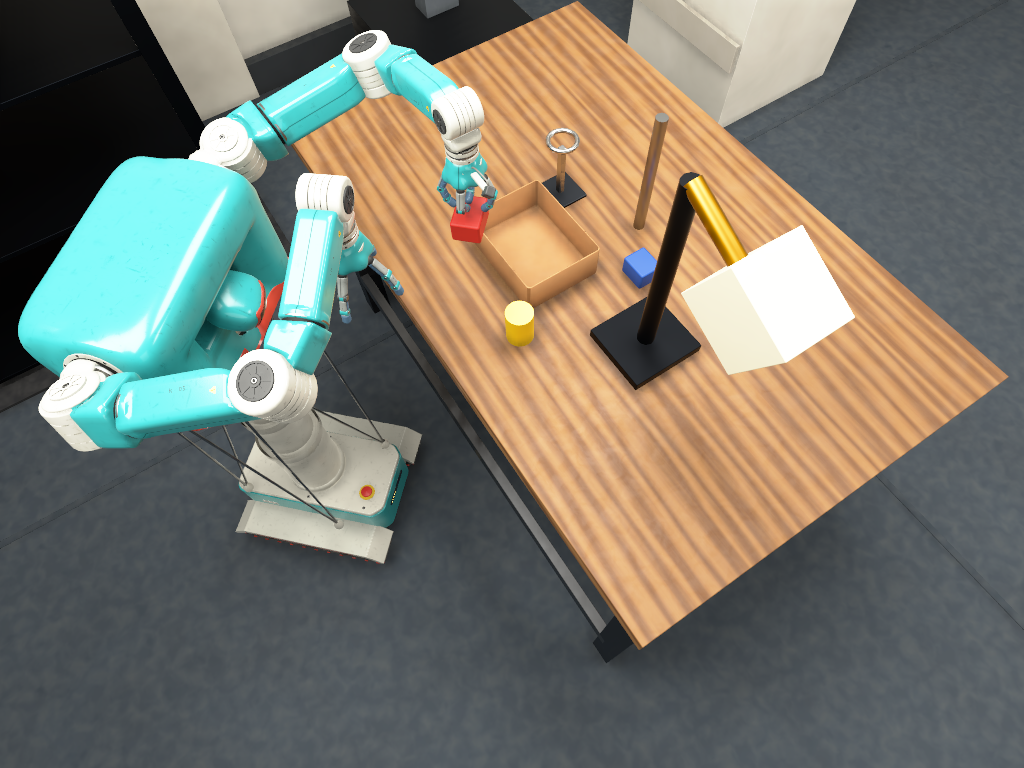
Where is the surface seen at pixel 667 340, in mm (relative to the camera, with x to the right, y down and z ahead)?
(345, -96, 1449)

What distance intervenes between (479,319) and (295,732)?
1.341 meters

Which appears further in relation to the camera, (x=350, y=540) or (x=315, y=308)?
(x=350, y=540)

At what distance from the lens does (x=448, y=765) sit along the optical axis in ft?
6.063

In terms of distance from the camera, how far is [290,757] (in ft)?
6.127

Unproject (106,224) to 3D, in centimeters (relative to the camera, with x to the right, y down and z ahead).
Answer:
(-67.0, -26.4, 108.0)

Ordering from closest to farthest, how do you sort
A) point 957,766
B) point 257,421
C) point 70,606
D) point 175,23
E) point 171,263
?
point 171,263 → point 257,421 → point 957,766 → point 70,606 → point 175,23

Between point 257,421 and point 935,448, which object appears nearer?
point 257,421

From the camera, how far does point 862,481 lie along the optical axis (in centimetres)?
131.6

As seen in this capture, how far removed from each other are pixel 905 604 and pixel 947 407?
3.057ft

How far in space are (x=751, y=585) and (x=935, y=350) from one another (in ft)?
3.101

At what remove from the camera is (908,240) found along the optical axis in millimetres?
2640

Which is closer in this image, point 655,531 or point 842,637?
point 655,531

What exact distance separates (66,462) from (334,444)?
1.108 meters

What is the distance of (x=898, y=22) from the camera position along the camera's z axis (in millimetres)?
3254

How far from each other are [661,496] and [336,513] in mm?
1093

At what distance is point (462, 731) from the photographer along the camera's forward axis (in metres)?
1.886

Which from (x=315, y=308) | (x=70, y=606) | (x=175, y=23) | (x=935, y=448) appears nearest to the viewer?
(x=315, y=308)

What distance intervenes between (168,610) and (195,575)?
0.408 feet

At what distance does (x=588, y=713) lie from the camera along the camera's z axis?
1.898m

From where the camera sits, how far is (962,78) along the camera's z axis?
3.059 metres

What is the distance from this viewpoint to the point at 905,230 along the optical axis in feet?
8.739

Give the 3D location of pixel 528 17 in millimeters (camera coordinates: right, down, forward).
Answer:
(67, -1482, 2643)
